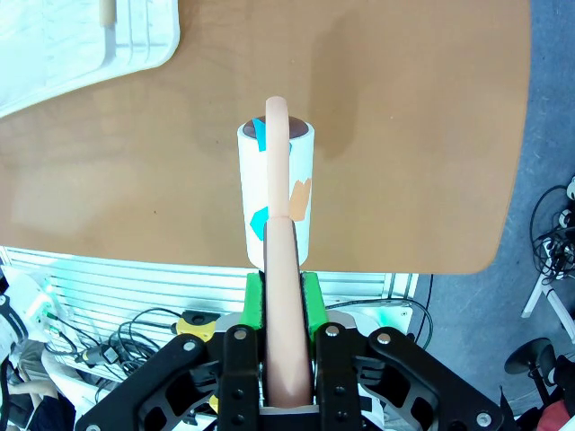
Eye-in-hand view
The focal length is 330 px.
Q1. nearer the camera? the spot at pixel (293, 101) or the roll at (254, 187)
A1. roll at (254, 187)

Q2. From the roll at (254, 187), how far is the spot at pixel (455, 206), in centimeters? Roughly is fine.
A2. 28

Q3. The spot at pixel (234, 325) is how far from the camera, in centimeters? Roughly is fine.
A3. 11

